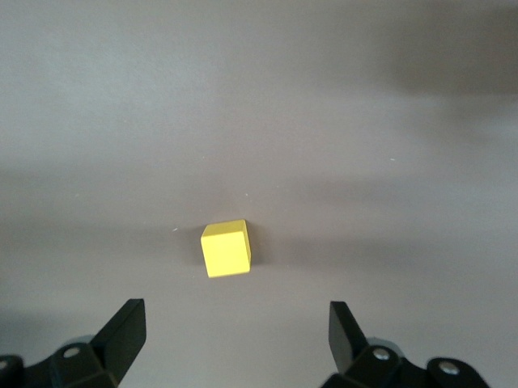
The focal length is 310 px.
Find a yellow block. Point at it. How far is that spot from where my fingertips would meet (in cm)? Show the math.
Where the fingertips would meet: pixel (240, 309), depth ~ 16.4 cm
Yellow block: pixel (225, 246), depth ~ 35.7 cm
Ahead = object depth - fingertip depth = 35.7 - 16.4 = 19.3 cm
Right of the fingertips ~ -3.0 cm
Down from the fingertips ~ -0.2 cm
Distance = sqrt(ahead**2 + right**2 + down**2) = sqrt(19.3**2 + (-3.0)**2 + (-0.2)**2) = 19.5 cm
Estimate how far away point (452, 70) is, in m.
0.358
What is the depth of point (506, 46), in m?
0.352
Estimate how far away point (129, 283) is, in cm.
41.9
